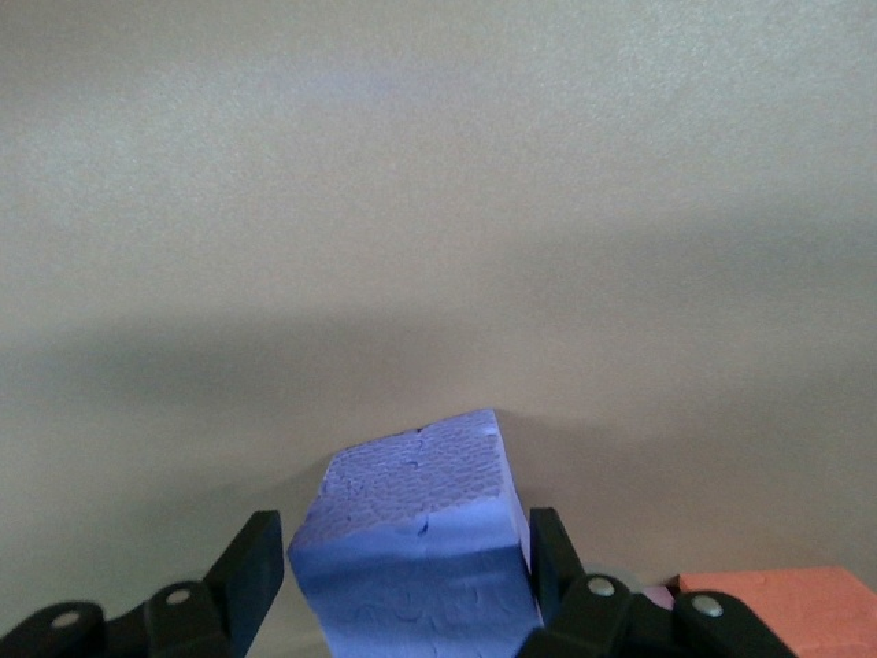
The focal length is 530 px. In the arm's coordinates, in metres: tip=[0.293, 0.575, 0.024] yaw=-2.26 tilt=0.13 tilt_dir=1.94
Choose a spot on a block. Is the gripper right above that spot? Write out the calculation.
Block: pixel (409, 547)
Going straight down, the gripper lands at: (406, 524)
Gap right in the image: about 0.005 m
Gap up in the image: about 0.010 m (measured in the arm's xy plane; from this camera angle, the point appears below the landing spot)
Image right, in the arm's axes = (cos(yaw), sin(yaw)) = (cos(-2.26), sin(-2.26)) = (-0.636, -0.772)
Image up, in the arm's axes = (-sin(yaw), cos(yaw)) = (0.772, -0.636)
Move = gap right * image right + gap up * image up = 0.005 * (-0.636, -0.772) + 0.010 * (0.772, -0.636) = (0.005, -0.010) m
New position = tip + move = (0.293, 0.575) + (0.005, -0.010) = (0.298, 0.565) m
Length of the move = sqrt(0.005^2 + (-0.010)^2) = 0.011 m
Lined up (within 0.02 m)? 0.011 < 0.02, so yes
